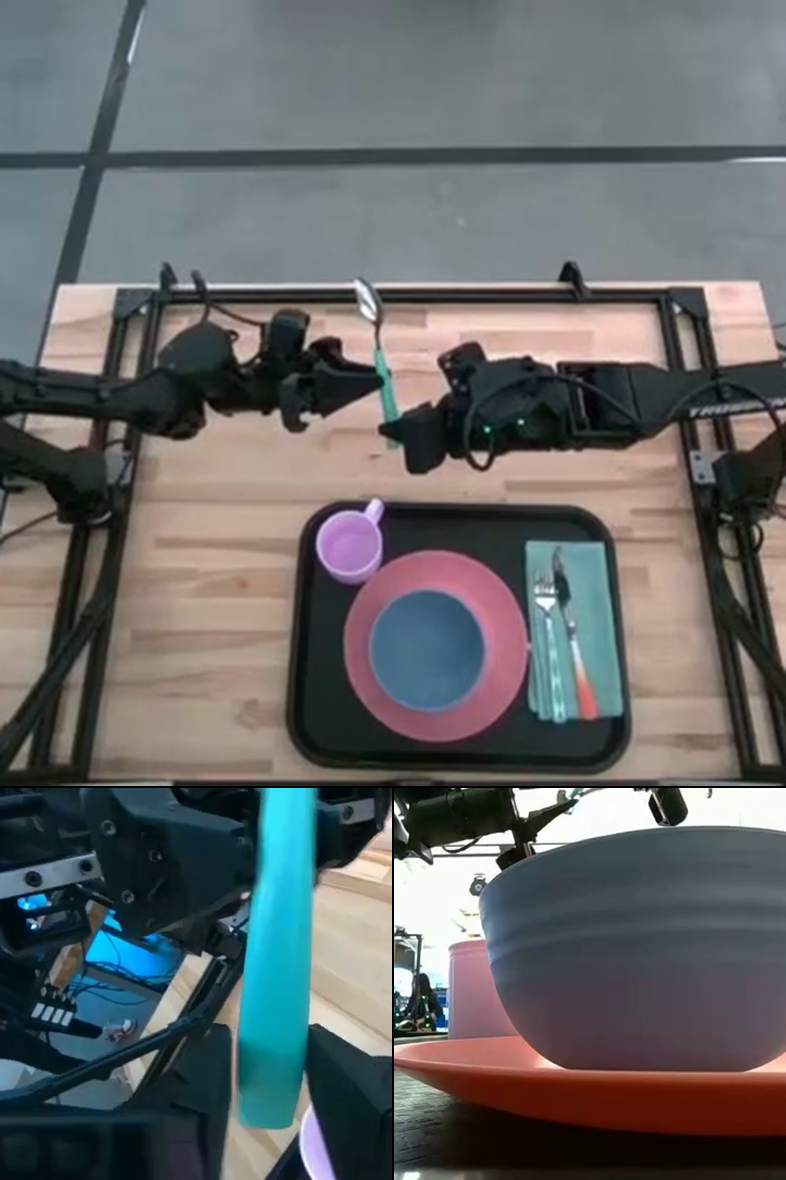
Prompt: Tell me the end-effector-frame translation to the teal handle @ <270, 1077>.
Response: Left: 0.3 centimetres, then down: 0.3 centimetres, then back: 1.3 centimetres.

